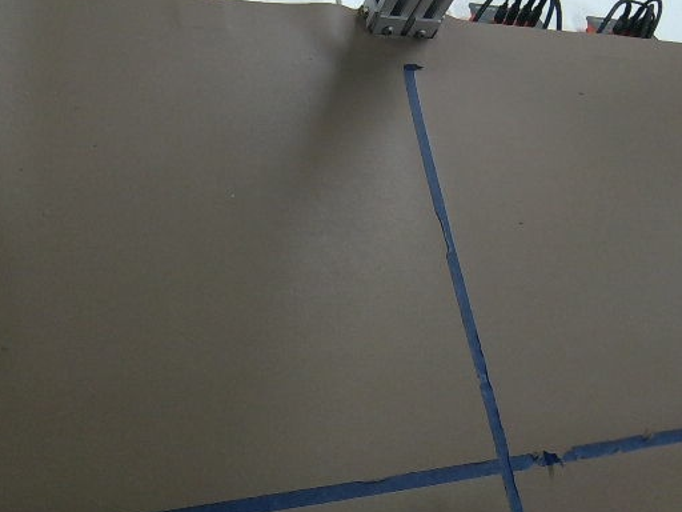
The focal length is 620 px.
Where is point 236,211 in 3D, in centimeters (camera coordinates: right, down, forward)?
(-7.6, -3.3, 45.0)

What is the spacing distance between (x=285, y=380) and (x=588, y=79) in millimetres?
436

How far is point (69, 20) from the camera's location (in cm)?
46.4

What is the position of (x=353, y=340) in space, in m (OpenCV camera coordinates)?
(0.009, 0.060, 0.441)

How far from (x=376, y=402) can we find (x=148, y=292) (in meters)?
0.172

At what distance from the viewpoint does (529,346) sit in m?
0.486

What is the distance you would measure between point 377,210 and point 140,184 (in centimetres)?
18.0

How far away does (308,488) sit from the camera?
15.46 inches

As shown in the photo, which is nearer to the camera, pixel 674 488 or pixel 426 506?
pixel 426 506

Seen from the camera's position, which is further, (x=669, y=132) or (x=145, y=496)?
(x=669, y=132)

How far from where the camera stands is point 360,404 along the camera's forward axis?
42.5 centimetres

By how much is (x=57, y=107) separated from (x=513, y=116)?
0.386 meters

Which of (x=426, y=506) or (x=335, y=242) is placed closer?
(x=426, y=506)

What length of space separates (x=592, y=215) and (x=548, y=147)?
73mm

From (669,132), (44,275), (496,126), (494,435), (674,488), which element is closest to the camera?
(44,275)

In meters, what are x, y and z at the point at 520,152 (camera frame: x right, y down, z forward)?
(0.159, -0.092, 0.560)

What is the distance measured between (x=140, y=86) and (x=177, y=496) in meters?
0.294

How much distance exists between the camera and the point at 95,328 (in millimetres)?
387

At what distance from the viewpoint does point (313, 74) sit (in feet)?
1.702

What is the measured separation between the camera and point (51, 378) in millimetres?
368

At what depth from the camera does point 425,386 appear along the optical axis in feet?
1.461

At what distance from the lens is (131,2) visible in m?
0.488

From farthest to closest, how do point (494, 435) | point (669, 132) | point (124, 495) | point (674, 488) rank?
point (669, 132) → point (674, 488) → point (494, 435) → point (124, 495)
